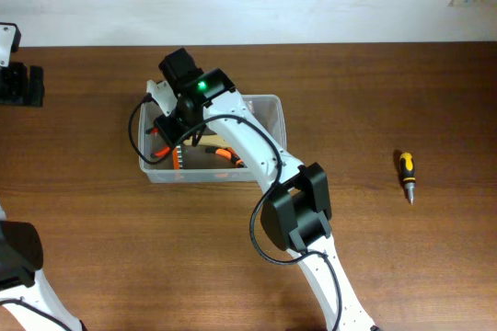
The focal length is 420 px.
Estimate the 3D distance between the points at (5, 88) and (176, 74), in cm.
27.6
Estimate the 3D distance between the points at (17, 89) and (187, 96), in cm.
26.7
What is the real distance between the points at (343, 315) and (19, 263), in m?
0.48
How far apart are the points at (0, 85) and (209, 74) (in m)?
0.32
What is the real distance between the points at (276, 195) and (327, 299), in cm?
20.8
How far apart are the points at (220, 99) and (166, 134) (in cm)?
19.2
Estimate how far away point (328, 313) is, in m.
0.68
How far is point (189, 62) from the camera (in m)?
0.73
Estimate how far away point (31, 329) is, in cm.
59.8
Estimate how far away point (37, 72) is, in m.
0.69
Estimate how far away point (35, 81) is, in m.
0.68
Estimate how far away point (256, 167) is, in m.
0.62
